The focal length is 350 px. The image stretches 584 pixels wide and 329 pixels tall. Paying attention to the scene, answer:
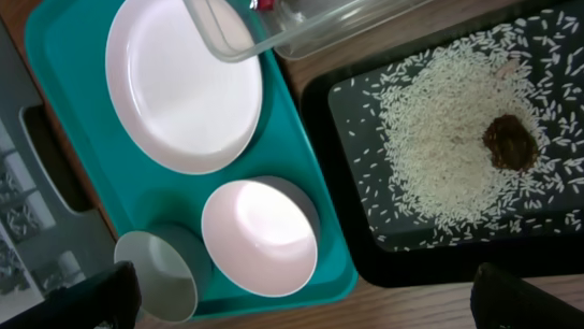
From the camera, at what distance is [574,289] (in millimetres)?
273

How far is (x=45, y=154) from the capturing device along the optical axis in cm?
46.0

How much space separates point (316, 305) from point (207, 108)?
242mm

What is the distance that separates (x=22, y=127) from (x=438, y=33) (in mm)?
485

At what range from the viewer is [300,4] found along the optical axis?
0.286m

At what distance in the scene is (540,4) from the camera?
22.3 cm

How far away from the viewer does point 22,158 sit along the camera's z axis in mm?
432

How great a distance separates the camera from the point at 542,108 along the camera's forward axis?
240 millimetres

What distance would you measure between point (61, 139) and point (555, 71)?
55.0 cm

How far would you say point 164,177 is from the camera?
0.413m

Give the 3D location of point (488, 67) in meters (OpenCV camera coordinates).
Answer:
(0.144, -0.071, 0.246)

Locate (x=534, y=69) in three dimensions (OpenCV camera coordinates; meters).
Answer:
(0.171, -0.067, 0.235)

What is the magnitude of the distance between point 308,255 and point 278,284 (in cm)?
4.7

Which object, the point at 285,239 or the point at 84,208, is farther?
the point at 84,208

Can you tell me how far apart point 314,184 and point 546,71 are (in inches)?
8.08

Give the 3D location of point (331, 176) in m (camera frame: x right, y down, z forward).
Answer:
(0.036, 0.011, 0.315)

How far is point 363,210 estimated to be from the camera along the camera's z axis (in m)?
0.324

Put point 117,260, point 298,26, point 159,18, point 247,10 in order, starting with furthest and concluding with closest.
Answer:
point 117,260, point 159,18, point 247,10, point 298,26

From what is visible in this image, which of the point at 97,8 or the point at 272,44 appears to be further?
the point at 97,8

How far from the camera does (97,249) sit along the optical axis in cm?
47.3

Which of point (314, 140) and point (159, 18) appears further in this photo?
point (159, 18)

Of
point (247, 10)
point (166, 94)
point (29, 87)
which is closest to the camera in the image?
point (247, 10)

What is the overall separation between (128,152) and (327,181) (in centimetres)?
25.6
